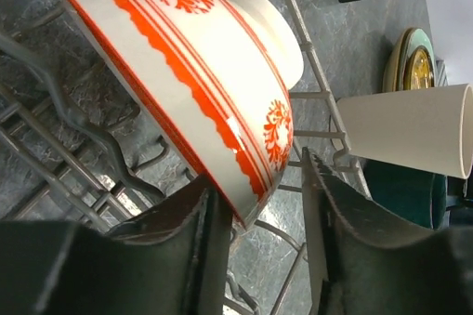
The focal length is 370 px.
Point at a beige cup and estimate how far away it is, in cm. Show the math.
Pixel: (418, 128)
Edges: (405, 91), (413, 167)
Apparent span = sqrt((413 - 405)**2 + (167 - 91)**2) = 76 px
Actual span ~ 7.2 cm
Depth = focal length * actual span / apparent span = 370 * 7.2 / 76 = 35.1 cm
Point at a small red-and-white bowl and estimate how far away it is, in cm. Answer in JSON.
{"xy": [209, 60], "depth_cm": 9.9}
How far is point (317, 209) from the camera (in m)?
0.09
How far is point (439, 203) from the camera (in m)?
0.47
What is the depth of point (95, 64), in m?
0.18
